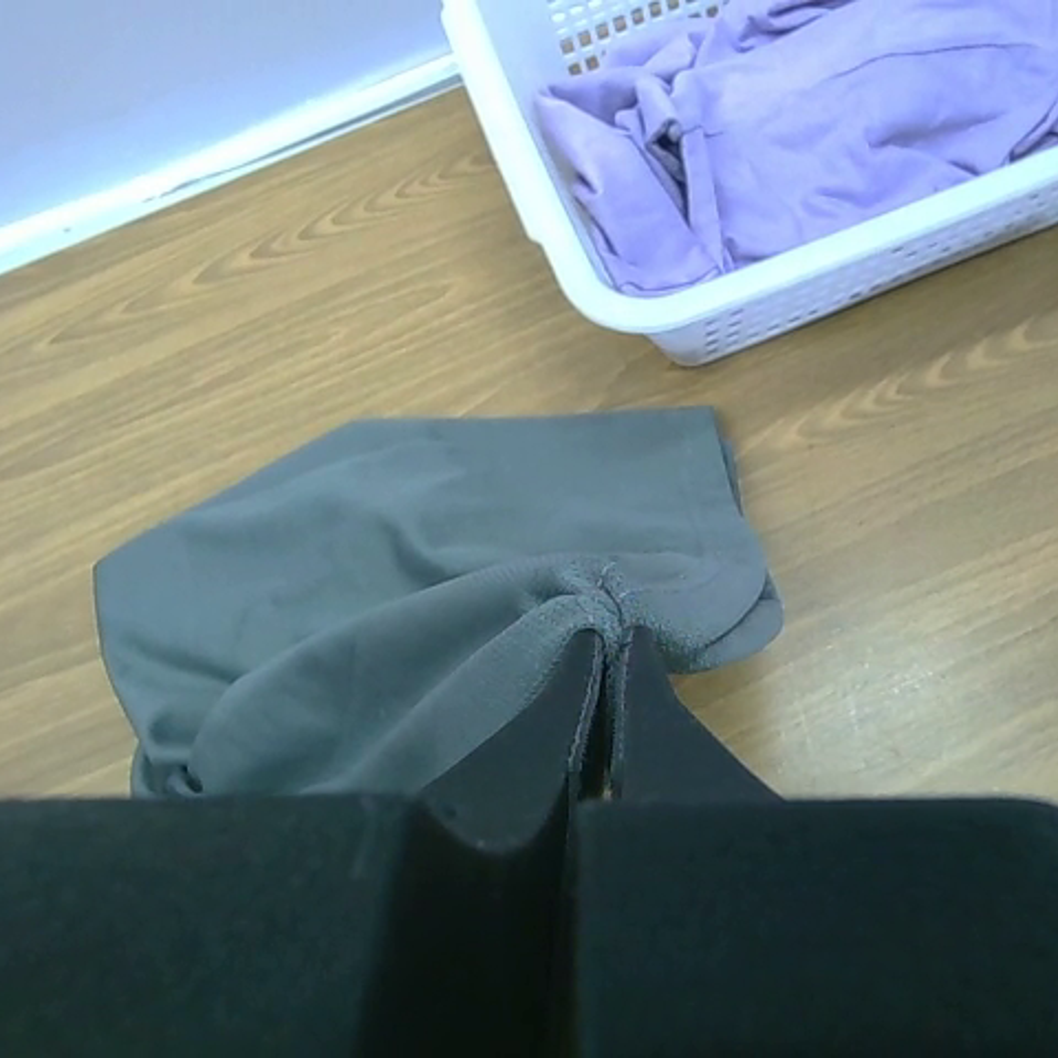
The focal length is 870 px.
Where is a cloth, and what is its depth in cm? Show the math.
Pixel: (338, 627)
Opposite edges: (127, 712), (731, 465)
Size in pixels = sqrt((731 - 127)^2 + (712 - 465)^2) = 653 px
Physical size: about 30.3 cm
Distance = focal length * physical size / size in pixels = 870 * 30.3 / 653 = 40.4 cm
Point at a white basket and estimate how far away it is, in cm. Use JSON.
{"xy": [514, 45], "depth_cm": 41.9}
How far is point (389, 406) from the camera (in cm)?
44.7
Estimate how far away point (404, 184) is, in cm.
49.7
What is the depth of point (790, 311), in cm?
39.1
